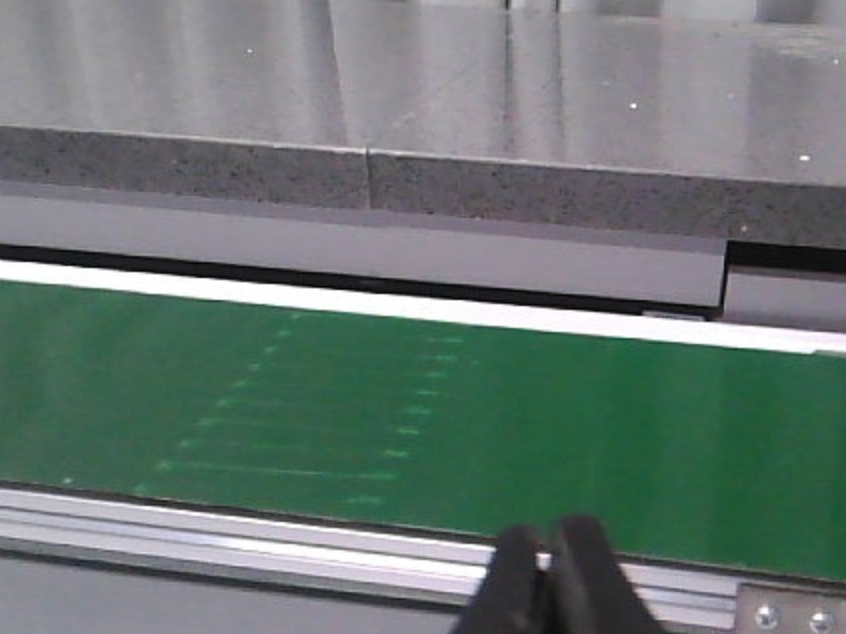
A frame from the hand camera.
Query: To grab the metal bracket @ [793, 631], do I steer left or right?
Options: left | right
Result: right
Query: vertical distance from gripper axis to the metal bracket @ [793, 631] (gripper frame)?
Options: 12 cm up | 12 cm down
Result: 12 cm down
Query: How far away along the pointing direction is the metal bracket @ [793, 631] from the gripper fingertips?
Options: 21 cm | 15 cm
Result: 15 cm
